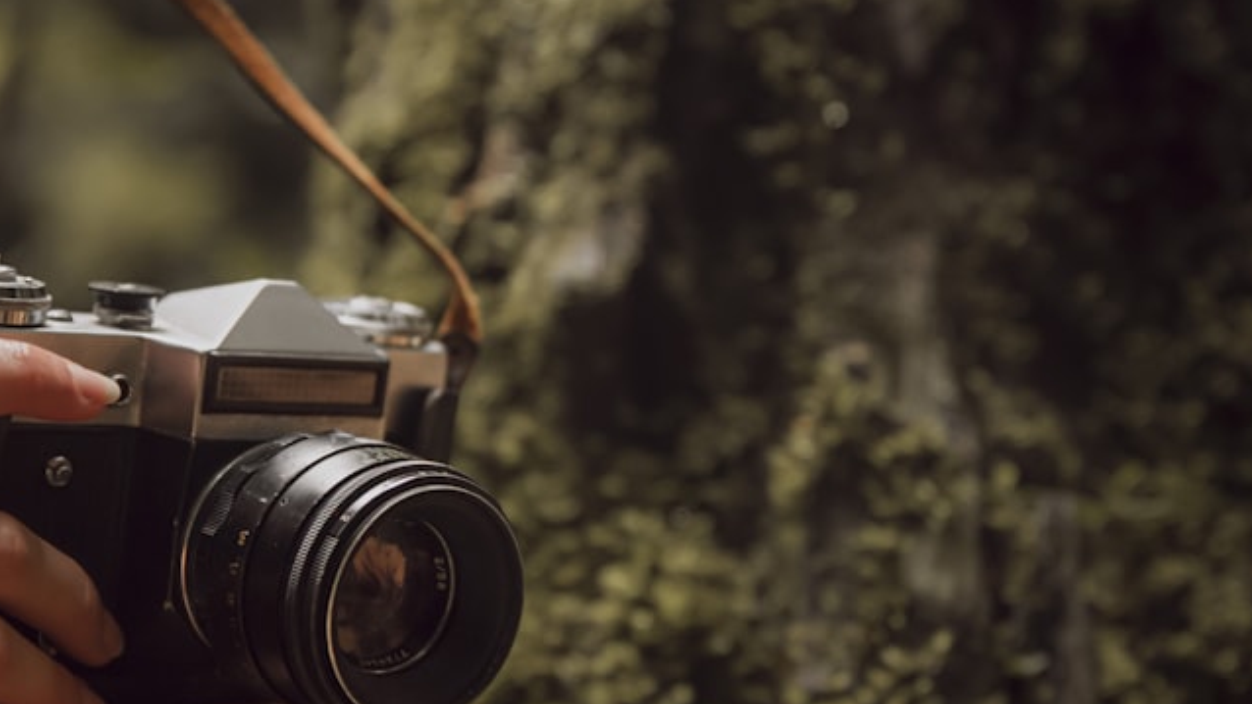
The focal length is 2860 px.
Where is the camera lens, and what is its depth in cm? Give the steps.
Pixel: (356, 579)
Edge pixels: (191, 520), (513, 638)
Size in pixels = sqrt((513 - 191)**2 + (638 - 520)**2) = 343 px
True size ~ 7.0 cm
Depth = focal length * true size / size in pixels = 2860 * 7.0 / 343 = 58.4 cm
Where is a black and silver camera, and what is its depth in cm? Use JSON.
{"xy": [242, 495], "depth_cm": 58.9}
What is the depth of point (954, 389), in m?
0.781
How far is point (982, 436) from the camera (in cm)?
77.7
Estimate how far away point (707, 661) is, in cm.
76.5
